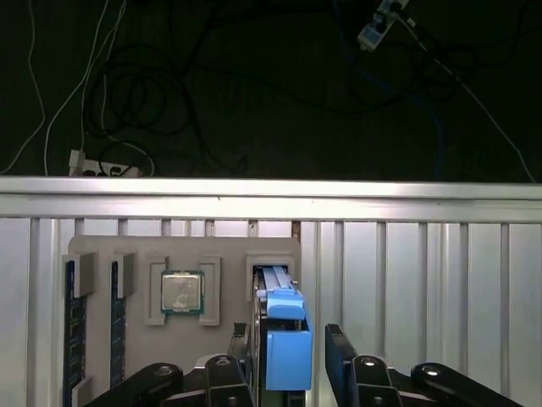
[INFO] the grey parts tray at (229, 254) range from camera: 30 centimetres
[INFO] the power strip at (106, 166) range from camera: 111 centimetres
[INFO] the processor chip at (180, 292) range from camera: 29 centimetres
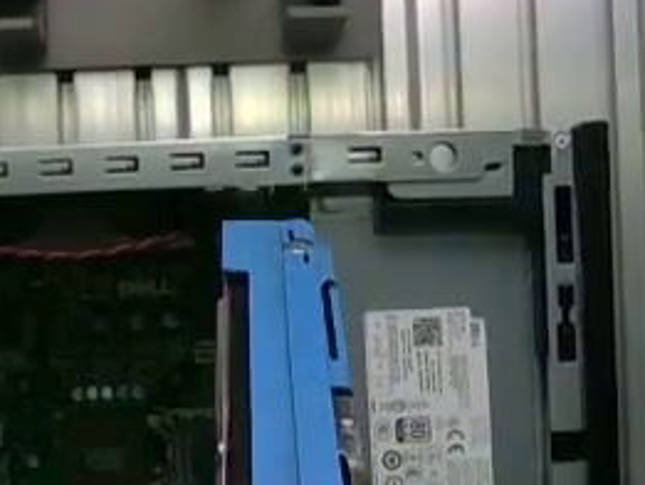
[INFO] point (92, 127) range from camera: 50 centimetres
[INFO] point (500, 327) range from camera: 35 centimetres
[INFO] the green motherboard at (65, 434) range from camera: 47 centimetres
